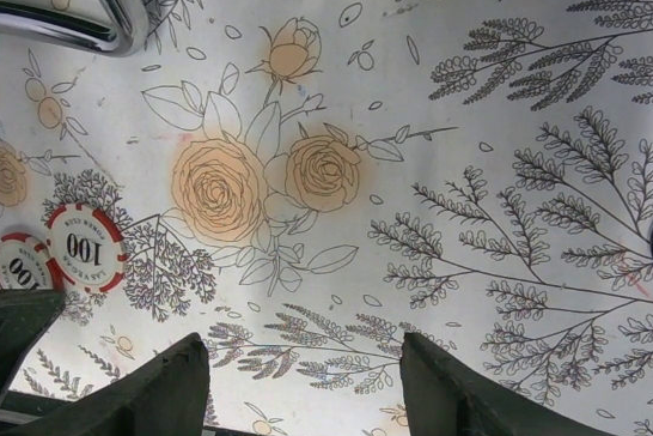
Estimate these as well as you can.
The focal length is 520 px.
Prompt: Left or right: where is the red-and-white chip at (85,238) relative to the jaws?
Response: Should be left.

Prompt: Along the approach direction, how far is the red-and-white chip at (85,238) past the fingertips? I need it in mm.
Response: 71mm in the pointing direction.

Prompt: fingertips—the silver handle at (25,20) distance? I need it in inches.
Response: 6.0in.

